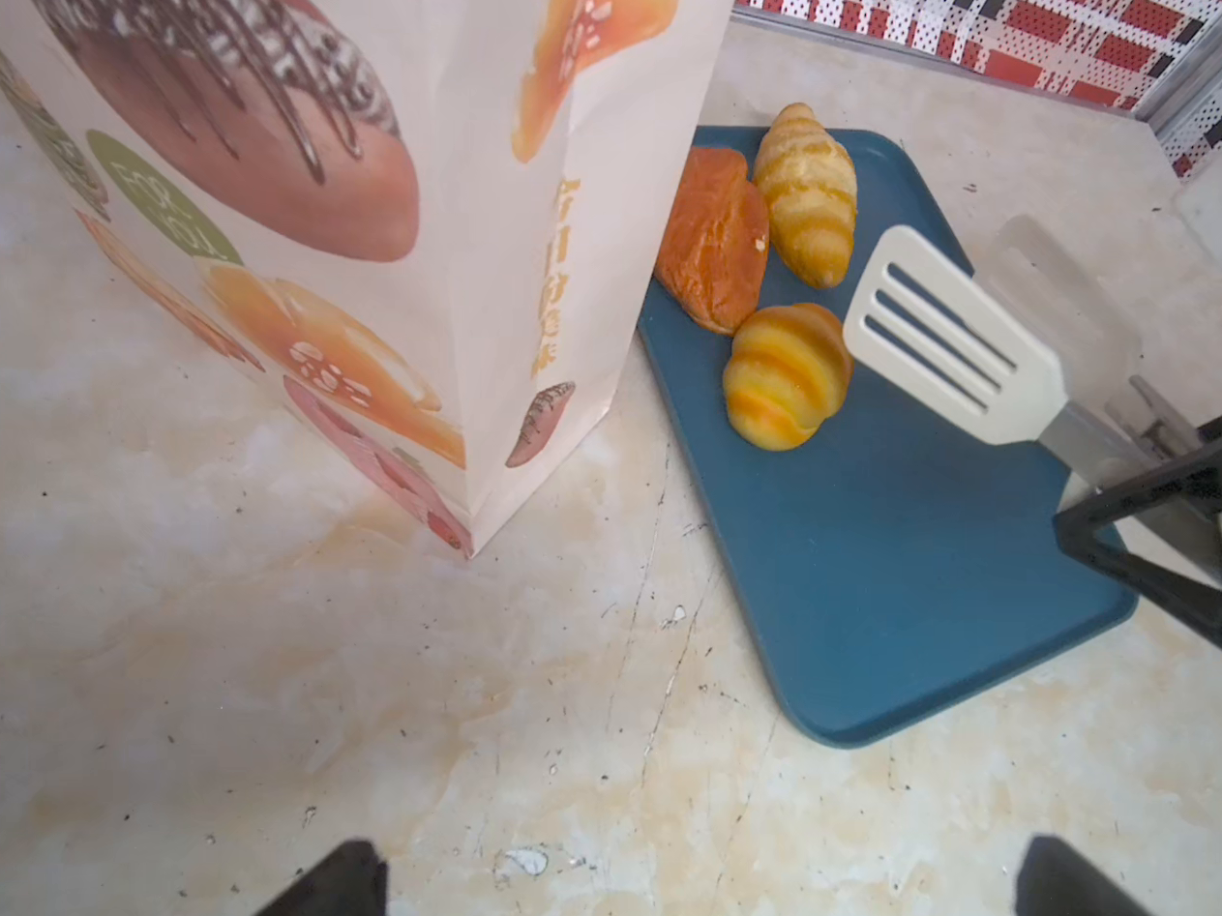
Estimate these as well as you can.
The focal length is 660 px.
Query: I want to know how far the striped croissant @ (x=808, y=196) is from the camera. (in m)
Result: 0.409
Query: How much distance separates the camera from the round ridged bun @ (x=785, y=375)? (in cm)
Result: 34.1
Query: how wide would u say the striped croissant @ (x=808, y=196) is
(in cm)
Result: 5.9
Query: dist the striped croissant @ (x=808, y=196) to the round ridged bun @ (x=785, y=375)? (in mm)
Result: 137
